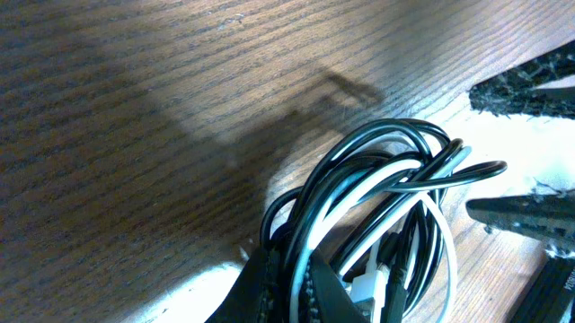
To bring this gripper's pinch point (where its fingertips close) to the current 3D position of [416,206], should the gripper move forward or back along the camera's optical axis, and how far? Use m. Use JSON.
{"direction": "forward", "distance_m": 0.018}

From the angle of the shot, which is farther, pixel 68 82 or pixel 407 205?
pixel 407 205

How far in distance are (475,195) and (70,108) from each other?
227mm

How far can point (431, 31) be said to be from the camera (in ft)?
0.48

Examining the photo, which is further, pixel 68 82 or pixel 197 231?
pixel 197 231

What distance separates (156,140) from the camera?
3.30 inches

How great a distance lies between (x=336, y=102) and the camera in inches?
4.67

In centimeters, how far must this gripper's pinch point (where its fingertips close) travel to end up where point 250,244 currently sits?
1.8

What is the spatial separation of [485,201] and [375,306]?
5.4cm

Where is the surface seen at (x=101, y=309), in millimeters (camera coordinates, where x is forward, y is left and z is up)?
(82, 54, -42)

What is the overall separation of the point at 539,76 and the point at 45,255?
173 millimetres

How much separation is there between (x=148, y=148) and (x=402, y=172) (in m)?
0.08

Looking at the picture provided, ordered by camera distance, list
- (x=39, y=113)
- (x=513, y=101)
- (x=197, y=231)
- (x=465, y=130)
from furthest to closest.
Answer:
(x=465, y=130), (x=513, y=101), (x=197, y=231), (x=39, y=113)

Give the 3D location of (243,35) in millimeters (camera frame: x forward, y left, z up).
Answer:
(93, 15, 41)

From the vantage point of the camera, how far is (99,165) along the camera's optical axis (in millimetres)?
77

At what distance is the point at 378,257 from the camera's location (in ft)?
0.38

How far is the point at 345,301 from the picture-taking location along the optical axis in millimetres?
62

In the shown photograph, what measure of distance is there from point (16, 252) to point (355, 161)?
0.09 meters

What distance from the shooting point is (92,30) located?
0.07m

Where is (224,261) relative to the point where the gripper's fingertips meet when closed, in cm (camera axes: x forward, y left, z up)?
(0.6, 2.2, -0.1)

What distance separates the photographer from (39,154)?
7.0 centimetres

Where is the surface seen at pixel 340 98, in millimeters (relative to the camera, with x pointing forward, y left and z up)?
(120, -21, 26)

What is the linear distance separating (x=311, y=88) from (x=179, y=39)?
49 mm

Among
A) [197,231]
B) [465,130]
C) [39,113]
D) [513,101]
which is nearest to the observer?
[39,113]

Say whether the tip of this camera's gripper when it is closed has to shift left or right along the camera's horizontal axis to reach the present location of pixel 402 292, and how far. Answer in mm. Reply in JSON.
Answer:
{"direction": "right", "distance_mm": 42}

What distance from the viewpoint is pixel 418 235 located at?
4.51 inches
